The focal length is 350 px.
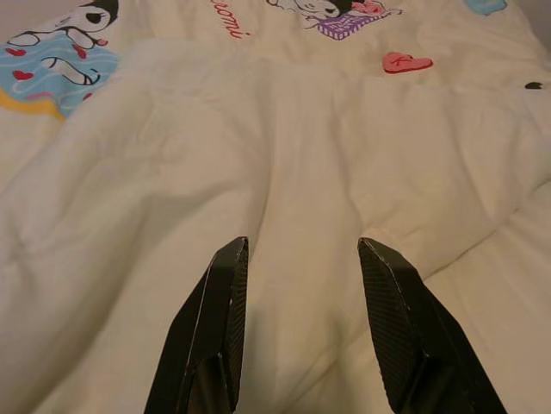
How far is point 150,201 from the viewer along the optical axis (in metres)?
0.20

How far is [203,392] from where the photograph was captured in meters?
0.07

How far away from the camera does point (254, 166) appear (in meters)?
0.26

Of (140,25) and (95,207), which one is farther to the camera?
(140,25)

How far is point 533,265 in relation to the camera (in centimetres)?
24.0

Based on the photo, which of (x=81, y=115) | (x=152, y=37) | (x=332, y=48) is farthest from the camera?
(x=332, y=48)

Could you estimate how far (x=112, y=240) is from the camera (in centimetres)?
17.3

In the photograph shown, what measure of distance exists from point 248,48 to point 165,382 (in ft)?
1.47

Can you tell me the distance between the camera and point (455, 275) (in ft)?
0.79

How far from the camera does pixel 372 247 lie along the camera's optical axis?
0.10m

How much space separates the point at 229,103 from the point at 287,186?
0.10 m

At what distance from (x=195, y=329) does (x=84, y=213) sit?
4.85 inches

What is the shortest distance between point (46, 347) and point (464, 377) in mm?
147

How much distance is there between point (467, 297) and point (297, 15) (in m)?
0.49

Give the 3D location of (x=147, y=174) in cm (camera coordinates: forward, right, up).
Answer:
(21.3, -7.6, 1.8)

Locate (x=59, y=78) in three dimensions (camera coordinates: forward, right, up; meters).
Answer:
(0.305, -0.185, 0.109)

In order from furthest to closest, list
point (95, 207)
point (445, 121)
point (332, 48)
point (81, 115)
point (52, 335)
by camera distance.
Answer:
point (332, 48)
point (445, 121)
point (81, 115)
point (95, 207)
point (52, 335)

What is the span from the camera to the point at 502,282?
0.23m

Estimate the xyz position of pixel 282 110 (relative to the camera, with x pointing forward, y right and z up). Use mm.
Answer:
(313, 8, 83)

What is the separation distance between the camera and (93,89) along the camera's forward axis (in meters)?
0.32

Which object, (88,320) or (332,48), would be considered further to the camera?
(332,48)

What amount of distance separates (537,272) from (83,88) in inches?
15.02

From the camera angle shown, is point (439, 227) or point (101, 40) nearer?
point (439, 227)
